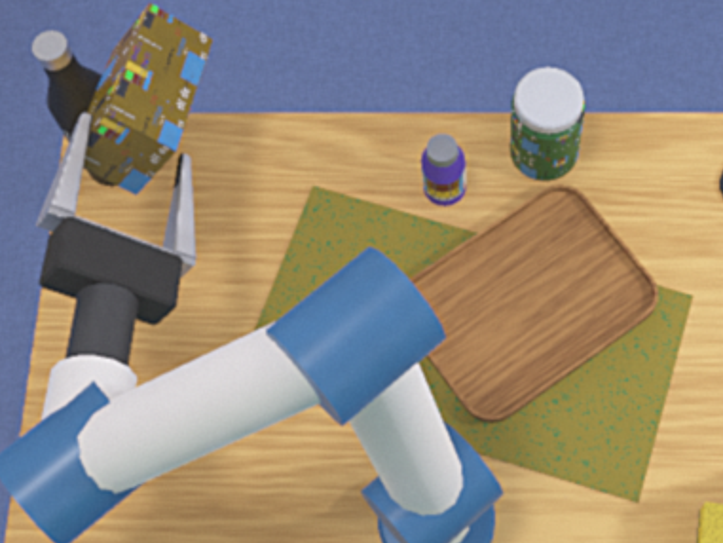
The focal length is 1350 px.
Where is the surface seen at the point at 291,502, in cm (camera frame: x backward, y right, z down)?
(-127.5, -6.3, 21.2)

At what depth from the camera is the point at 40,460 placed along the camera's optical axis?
0.955 meters

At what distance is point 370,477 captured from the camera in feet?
4.189

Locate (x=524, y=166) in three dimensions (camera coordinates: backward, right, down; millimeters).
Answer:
(-1349, 164, -106)

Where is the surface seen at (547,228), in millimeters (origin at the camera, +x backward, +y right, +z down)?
(-1345, 187, -43)

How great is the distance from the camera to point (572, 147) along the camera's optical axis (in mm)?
1311

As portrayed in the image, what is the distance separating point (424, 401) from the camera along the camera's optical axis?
959mm

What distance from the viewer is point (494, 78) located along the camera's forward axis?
2462mm

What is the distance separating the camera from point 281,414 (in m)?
0.910

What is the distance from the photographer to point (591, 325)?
130.5 cm

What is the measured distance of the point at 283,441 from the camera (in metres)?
1.297

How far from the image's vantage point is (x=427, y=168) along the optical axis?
4.298ft
